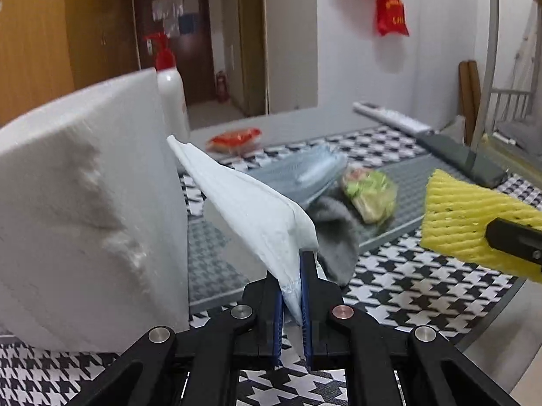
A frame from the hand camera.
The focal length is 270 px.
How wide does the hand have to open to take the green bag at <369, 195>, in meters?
~0.05 m.
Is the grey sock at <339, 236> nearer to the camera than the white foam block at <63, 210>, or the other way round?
The white foam block.
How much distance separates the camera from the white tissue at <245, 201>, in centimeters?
~11 cm.
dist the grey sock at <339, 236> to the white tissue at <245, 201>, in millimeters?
~134 mm.
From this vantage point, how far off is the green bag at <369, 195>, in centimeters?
~26 cm.
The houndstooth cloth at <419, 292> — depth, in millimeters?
~189 mm.
